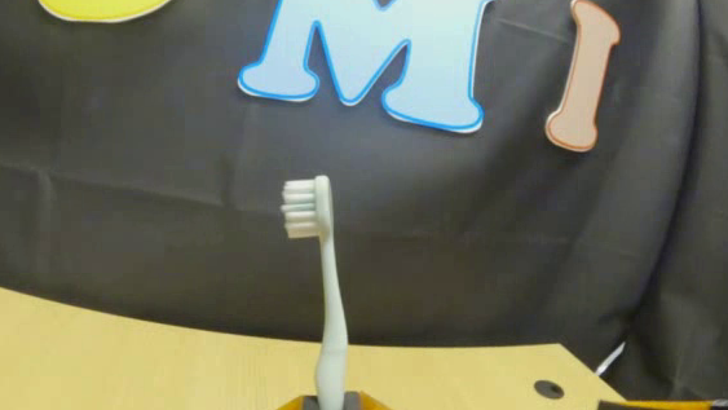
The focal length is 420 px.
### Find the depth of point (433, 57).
Approx. 65.3 cm.

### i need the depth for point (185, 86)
Approx. 57.2 cm.

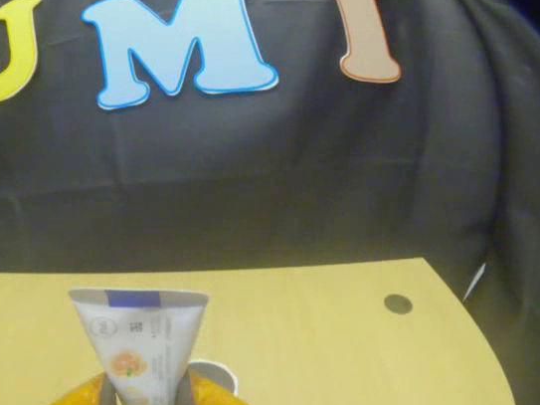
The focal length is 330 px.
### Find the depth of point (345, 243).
Approx. 68.4 cm.

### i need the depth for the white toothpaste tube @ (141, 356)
Approx. 9.5 cm.

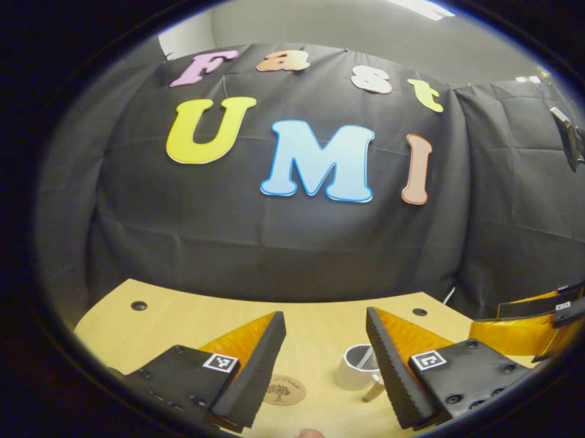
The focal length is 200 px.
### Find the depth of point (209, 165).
Approx. 65.0 cm.

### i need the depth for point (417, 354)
Approx. 5.9 cm.

